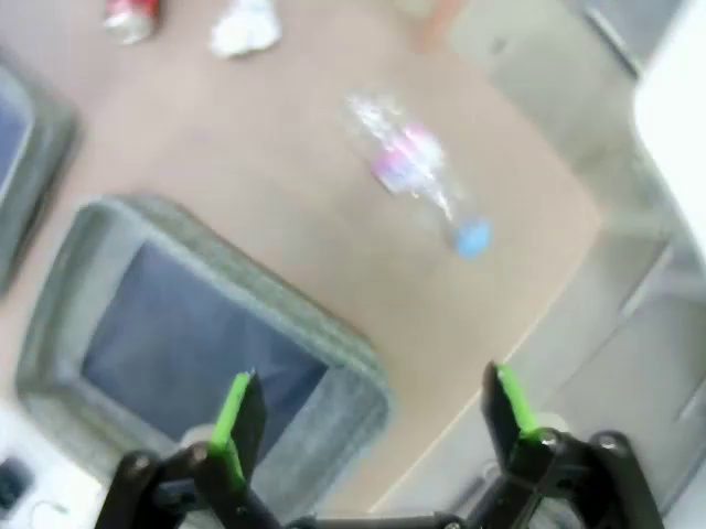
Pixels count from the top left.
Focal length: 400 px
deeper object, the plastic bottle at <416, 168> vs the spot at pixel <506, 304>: spot at pixel <506, 304>
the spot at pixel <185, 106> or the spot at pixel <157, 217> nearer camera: spot at pixel <157, 217>
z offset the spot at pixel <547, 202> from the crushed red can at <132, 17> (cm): 11.7
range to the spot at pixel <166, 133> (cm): 32.1
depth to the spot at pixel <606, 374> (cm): 146.7
